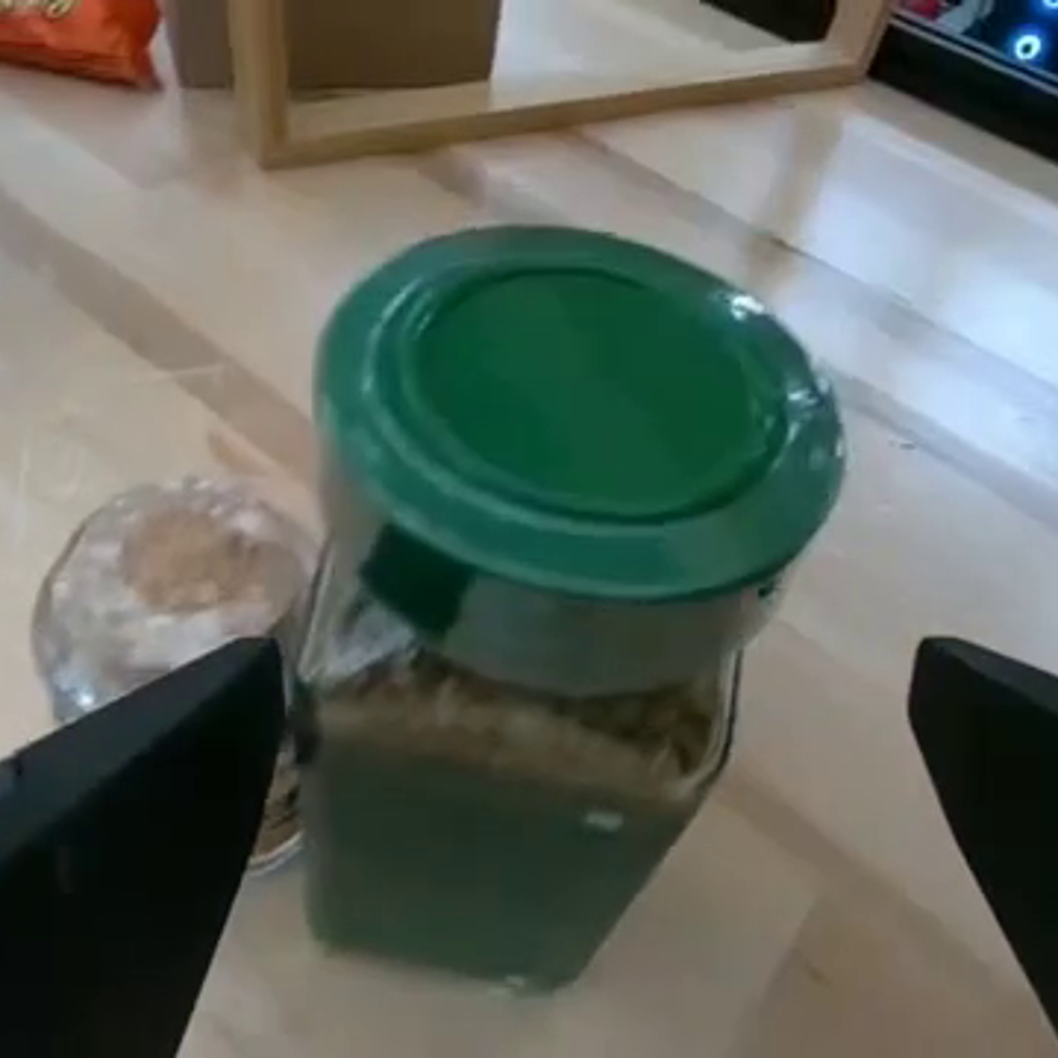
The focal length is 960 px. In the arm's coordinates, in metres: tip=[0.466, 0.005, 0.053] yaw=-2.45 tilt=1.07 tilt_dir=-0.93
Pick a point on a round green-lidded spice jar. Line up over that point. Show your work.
Round green-lidded spice jar: pixel (568, 589)
Spot straight below the gripper: (608, 690)
Offset right in the image ≈ -0.010 m
Offset up in the image ≈ -0.017 m, after correcting for the viewing angle (in raw pixels, the point is above the landing spot)
Image right, in the arm's axes = (cos(yaw), sin(yaw)) = (cos(-2.45), sin(-2.45)) = (-0.770, -0.638)
Image up, in the arm's axes = (-sin(yaw), cos(yaw)) = (0.638, -0.770)
Move = offset right × image right + offset up × image up = -0.010 × (-0.770, -0.638) + (-0.017) × (0.638, -0.770) = (-0.003, 0.019) m
New position = tip + move = (0.466, 0.005) + (-0.003, 0.019) = (0.463, 0.024) m
Length of the move = √((-0.003)² + 0.019²) = 0.019 m
Lined up before moving (within 0.02 m)? 0.019 < 0.02, so yes
